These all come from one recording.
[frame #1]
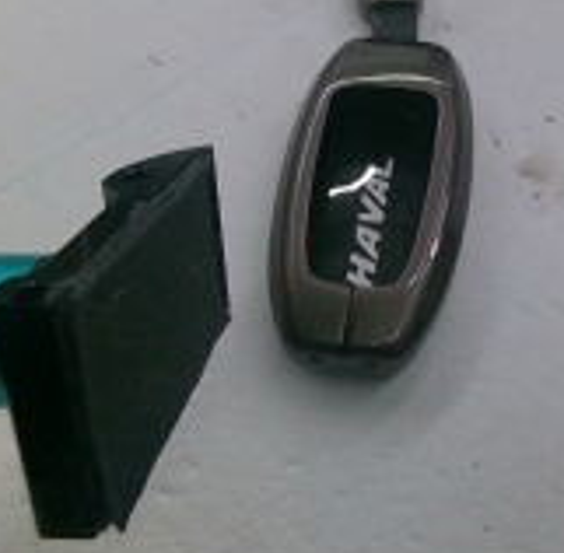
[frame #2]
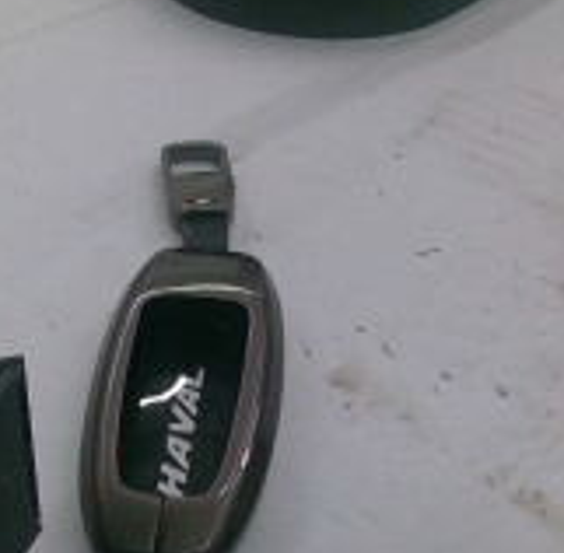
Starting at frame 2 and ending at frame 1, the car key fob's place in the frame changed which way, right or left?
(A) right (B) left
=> A
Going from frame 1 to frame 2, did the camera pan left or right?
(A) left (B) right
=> B
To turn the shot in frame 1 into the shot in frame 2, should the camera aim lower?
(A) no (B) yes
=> A
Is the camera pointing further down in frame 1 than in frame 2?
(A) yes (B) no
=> A
